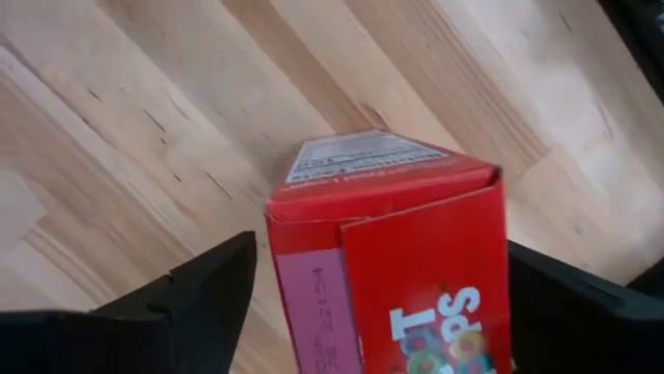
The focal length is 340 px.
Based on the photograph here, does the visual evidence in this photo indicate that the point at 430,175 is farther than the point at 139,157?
No

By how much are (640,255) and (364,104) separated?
0.186m

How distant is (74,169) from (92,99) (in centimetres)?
3.8

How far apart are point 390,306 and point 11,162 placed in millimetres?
209

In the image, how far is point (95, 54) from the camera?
0.525ft

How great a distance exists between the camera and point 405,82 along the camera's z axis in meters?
0.170

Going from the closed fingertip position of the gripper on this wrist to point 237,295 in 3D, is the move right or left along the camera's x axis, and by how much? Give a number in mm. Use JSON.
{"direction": "left", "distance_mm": 38}

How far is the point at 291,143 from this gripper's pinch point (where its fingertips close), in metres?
0.084

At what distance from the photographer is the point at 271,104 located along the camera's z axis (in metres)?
0.168

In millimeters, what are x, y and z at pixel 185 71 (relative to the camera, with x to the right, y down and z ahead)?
(-75, -57, 163)

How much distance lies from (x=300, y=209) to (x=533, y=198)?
0.565 feet

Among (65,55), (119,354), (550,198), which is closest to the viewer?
(119,354)

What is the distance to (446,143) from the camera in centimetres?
17.7

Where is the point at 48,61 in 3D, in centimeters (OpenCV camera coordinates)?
(-14.0, -6.0, 16.0)

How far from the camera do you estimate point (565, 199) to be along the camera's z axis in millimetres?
187

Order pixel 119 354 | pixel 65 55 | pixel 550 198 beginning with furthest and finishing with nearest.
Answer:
pixel 550 198 > pixel 65 55 > pixel 119 354

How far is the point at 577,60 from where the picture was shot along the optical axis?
0.171 metres

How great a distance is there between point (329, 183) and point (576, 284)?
0.055 metres

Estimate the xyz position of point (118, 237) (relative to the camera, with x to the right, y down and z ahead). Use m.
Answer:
(-0.119, 0.027, 0.179)

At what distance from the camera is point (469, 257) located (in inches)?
2.42

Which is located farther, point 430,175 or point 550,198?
point 550,198

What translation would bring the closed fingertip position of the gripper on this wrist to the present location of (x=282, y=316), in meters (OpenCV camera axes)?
(-0.043, 0.056, 0.084)

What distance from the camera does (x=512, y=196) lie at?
7.29 inches

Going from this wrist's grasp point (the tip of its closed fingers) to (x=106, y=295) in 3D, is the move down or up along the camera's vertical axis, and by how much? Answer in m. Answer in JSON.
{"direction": "down", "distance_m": 0.042}

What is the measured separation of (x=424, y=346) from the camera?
0.064 m

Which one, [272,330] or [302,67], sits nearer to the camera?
[302,67]
